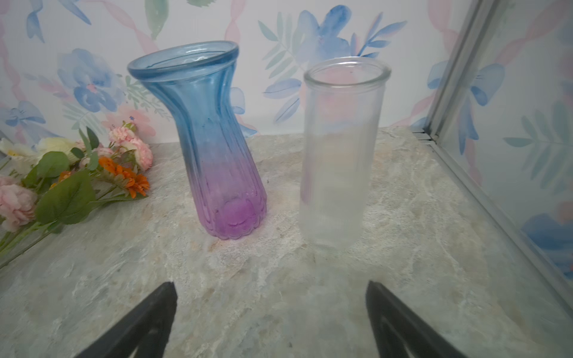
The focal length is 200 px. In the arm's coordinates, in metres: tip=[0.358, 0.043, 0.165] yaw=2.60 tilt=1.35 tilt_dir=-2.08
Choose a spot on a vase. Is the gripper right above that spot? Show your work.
Vase: at (186, 73)
Going straight down, the gripper lands: below the image
Offset right in the image ≈ -0.057 m
Offset up in the image ≈ 0.130 m
Image right, in the arm's axes = (cos(yaw), sin(yaw)) = (cos(2.60), sin(2.60)) = (-0.857, 0.516)
Image up, in the arm's axes = (-sin(yaw), cos(yaw)) = (-0.516, -0.857)
Move = offset right × image right + offset up × image up = -0.057 × (-0.857, 0.516) + 0.130 × (-0.516, -0.857) = (-0.018, -0.141) m
Target = tip + move = (0.358, 0.043) + (-0.018, -0.141) = (0.340, -0.098) m
Length of the move = √((-0.018)² + (-0.141)²) = 0.142 m
Lined up (within 0.02 m)? 0.142 ≥ 0.02, so no
